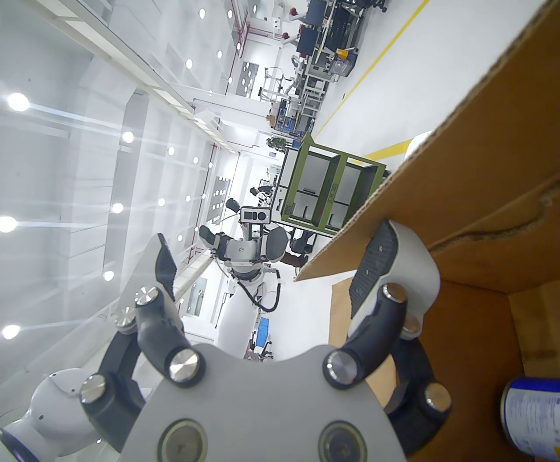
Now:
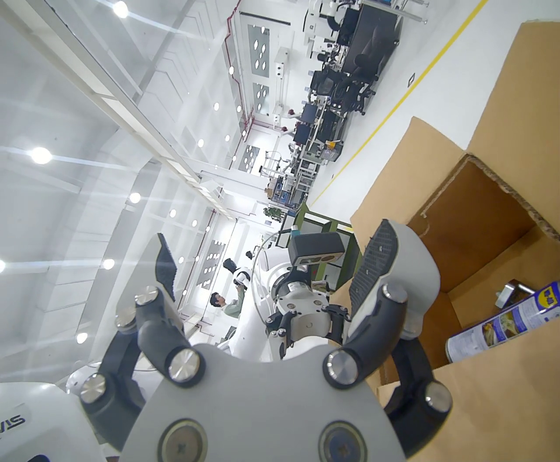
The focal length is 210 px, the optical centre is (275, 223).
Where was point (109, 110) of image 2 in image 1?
[76, 35]
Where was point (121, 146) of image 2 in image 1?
[99, 77]
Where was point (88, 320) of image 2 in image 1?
[111, 260]
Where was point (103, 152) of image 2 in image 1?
[82, 87]
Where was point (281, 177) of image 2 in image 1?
[284, 101]
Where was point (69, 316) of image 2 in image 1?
[93, 259]
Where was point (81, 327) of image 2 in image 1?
[106, 267]
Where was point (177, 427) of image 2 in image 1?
on the gripper
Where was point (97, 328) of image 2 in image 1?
[121, 268]
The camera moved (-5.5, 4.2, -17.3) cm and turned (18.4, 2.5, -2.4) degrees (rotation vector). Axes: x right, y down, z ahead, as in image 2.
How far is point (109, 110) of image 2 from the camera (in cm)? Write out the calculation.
Match in image 1: (76, 35)
Lens distortion: too large to triangulate
Estimated depth ≈ 359.1 cm
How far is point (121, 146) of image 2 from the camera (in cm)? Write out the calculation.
Match in image 1: (99, 77)
Lens distortion: too large to triangulate
Estimated depth ≈ 409.7 cm
